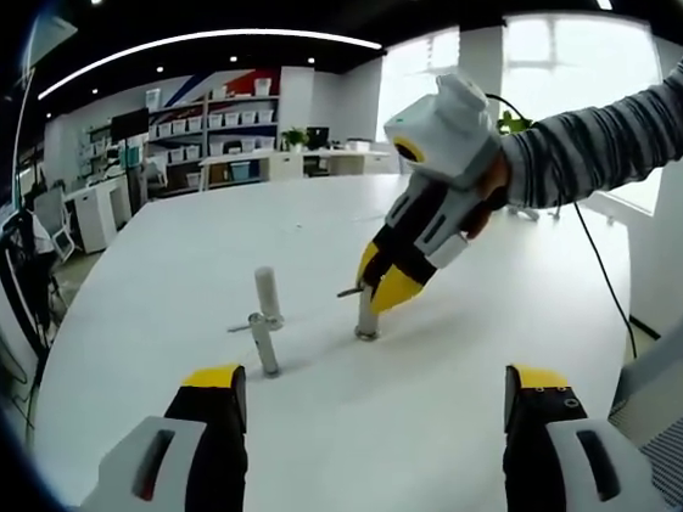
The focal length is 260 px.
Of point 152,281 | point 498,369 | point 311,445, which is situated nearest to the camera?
point 311,445

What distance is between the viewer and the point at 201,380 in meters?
0.082

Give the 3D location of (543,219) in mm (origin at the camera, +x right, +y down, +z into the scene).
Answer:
(739, -138, 733)

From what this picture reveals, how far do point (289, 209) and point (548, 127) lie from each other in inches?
23.52

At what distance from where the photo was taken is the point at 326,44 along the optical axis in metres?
3.862

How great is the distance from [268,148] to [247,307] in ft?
16.545

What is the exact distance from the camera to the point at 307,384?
19.8 cm

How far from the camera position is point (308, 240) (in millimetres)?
478

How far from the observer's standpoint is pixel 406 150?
0.179 m

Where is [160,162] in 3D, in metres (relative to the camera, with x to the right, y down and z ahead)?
(-3.429, -1.709, 3.708)

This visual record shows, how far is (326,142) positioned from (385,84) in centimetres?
160.5

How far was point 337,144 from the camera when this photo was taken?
3963mm

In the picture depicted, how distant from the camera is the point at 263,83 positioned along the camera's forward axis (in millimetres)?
4217

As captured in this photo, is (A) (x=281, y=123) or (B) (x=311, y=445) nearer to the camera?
(B) (x=311, y=445)

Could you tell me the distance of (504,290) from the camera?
0.326 m

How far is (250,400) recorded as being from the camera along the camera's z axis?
17.9 cm

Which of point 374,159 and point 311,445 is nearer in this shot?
point 311,445

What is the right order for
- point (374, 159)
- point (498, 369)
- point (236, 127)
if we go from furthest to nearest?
1. point (236, 127)
2. point (374, 159)
3. point (498, 369)

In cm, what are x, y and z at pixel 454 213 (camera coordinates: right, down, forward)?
(8.5, -3.3, 18.1)

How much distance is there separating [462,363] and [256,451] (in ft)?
0.647

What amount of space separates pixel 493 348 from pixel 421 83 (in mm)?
4004

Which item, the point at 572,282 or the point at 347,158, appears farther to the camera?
the point at 347,158

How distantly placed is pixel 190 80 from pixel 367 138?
4071 millimetres
